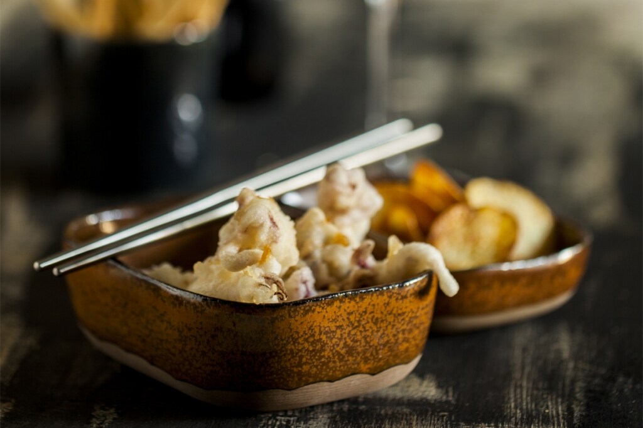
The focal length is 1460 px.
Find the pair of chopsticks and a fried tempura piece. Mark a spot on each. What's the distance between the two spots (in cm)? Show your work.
Pair of chopsticks: at (262, 183), depth ≈ 63.4 cm
Fried tempura piece: at (249, 255), depth ≈ 53.4 cm
Gap across the image ≈ 2.8 cm
Depth gap = 63.4 − 53.4 = 10.0 cm
Straight-line distance = √(gap across the image² + depth gap²) = √(2.8² + 10.0²) = 10.4 cm
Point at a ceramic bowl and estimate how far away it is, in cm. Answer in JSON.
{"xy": [245, 331], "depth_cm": 53.0}
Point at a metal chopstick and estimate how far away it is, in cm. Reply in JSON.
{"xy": [269, 191], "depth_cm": 63.3}
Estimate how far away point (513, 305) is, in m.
0.626
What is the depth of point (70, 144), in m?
0.822
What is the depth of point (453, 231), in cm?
63.1
